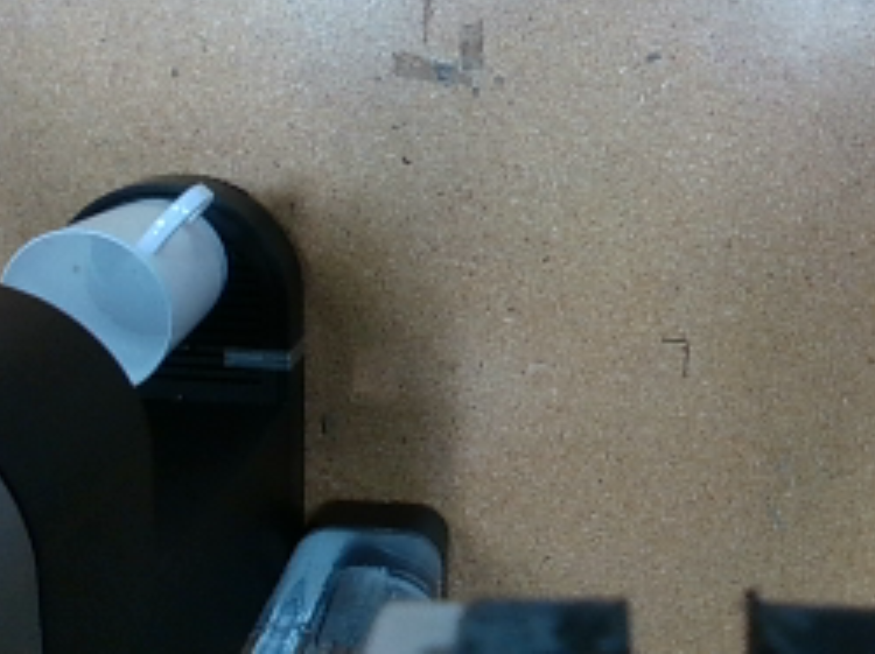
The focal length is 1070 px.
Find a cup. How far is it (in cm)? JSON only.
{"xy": [138, 271], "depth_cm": 44.9}
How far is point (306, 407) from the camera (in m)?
0.570
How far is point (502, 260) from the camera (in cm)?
54.9
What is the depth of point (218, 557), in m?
0.447
